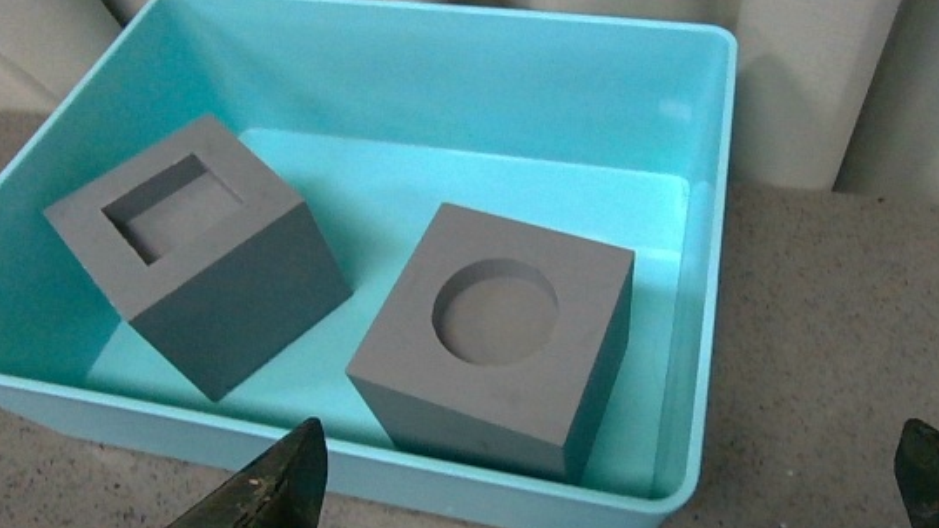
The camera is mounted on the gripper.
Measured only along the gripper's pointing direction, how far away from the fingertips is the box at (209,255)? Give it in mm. 191 millimeters
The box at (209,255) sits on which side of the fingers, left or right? left
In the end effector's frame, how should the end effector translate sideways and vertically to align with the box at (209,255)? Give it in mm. left: 153 millimeters, then down: 71 millimeters
